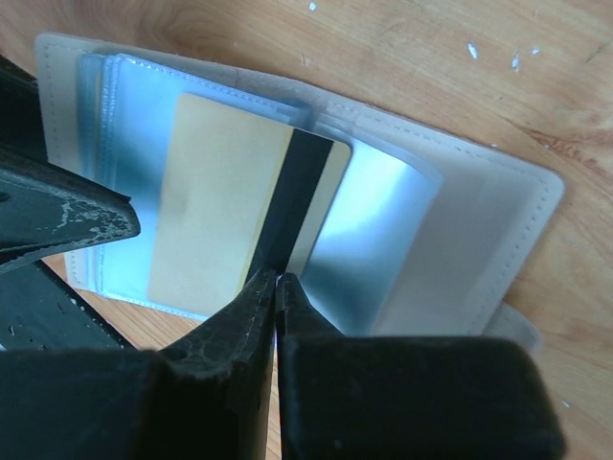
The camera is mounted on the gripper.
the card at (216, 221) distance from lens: 13.8 centimeters
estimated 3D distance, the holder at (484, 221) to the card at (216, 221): 8.3 centimeters
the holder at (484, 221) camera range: 12.0 centimeters
